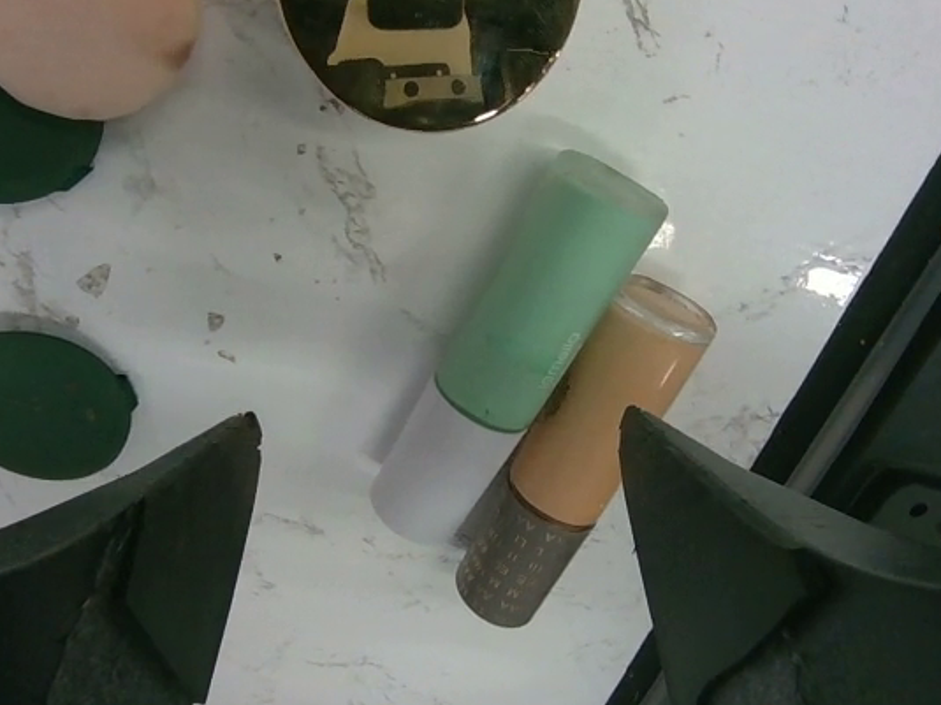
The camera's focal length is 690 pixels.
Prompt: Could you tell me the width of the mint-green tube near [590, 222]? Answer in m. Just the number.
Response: 0.028

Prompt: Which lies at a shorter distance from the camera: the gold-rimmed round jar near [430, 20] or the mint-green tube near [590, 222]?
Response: gold-rimmed round jar

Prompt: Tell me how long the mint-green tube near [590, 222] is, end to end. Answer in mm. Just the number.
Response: 74

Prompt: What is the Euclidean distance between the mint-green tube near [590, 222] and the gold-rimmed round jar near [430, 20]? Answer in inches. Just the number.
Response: 2.4

